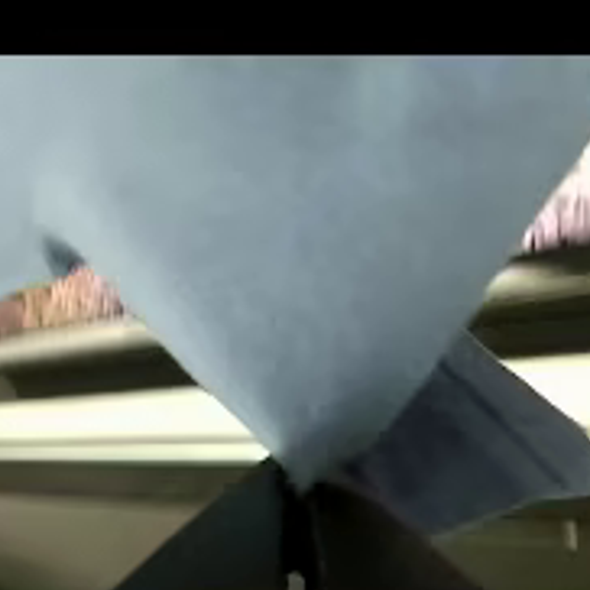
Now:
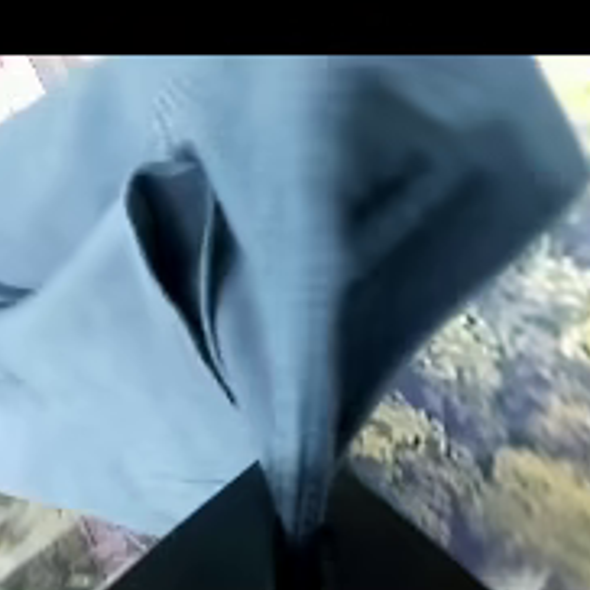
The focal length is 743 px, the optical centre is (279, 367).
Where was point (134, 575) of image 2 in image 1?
on the gripper
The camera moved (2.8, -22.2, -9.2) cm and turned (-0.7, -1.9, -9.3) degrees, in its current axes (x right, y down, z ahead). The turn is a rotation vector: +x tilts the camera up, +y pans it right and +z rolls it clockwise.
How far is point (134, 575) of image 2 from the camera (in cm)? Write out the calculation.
Match in image 1: it moves with the camera, so can't triangulate
Estimated depth: about 13.0 cm
